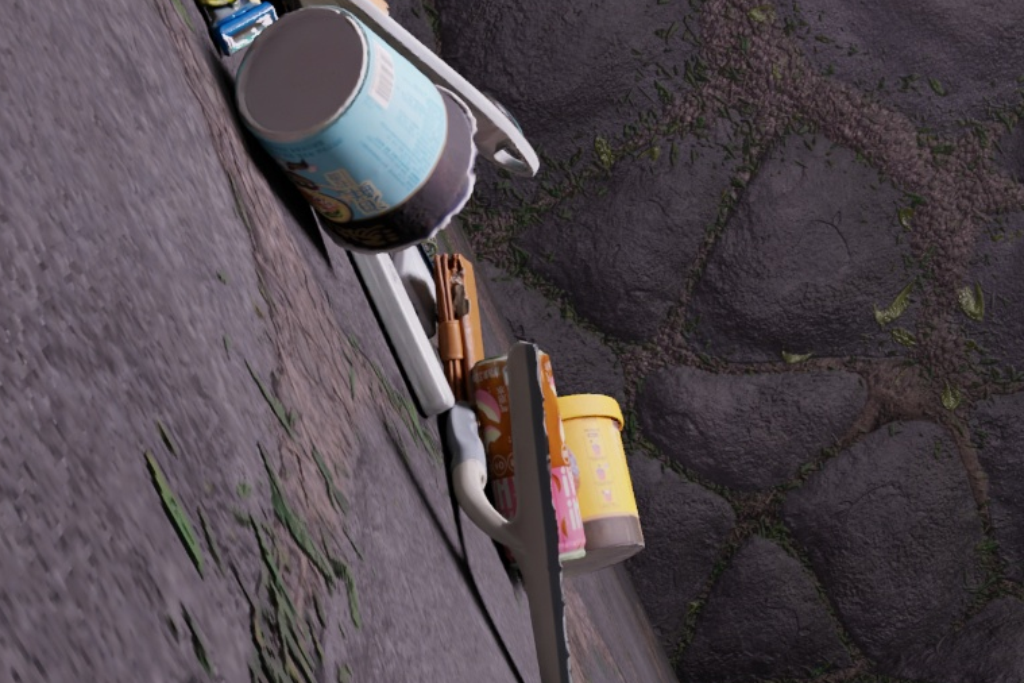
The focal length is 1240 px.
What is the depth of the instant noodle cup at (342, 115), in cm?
67.3
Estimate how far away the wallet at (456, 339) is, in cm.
95.3
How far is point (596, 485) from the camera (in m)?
0.893
